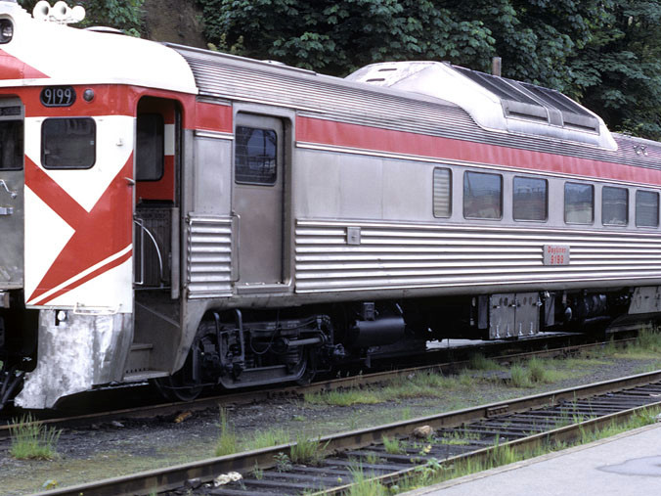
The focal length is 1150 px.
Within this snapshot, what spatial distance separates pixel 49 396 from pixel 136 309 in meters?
1.14

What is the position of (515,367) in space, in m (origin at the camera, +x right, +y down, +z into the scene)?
(2.39, 1.54, 15.01)

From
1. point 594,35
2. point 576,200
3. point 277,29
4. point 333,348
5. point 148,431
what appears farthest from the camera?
point 594,35

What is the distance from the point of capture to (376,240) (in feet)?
43.4

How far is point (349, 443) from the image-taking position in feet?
31.7

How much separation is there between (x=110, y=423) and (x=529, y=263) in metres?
7.65

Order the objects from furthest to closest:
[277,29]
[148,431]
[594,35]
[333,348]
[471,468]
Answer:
[594,35] → [277,29] → [333,348] → [148,431] → [471,468]

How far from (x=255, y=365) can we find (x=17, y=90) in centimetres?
379

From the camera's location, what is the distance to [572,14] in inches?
1073

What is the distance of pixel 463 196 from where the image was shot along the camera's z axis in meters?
14.8

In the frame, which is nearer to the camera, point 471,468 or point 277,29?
point 471,468

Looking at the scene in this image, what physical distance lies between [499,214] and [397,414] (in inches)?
180

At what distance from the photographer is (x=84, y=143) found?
33.1ft

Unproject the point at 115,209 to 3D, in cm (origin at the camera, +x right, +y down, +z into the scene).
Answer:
(-186, -33, 996)

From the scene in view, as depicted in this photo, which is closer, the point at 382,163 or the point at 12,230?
the point at 12,230

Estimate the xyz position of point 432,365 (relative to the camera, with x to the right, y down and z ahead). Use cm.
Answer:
(138, 159, 1572)

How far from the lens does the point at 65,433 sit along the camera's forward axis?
1008 centimetres

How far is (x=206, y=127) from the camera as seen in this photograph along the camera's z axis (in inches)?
421

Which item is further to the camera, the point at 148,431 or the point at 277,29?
the point at 277,29

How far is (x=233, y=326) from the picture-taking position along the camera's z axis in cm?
1132

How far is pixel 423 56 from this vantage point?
24322mm

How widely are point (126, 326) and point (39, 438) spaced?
1180 millimetres

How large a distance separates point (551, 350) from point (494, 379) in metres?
3.79
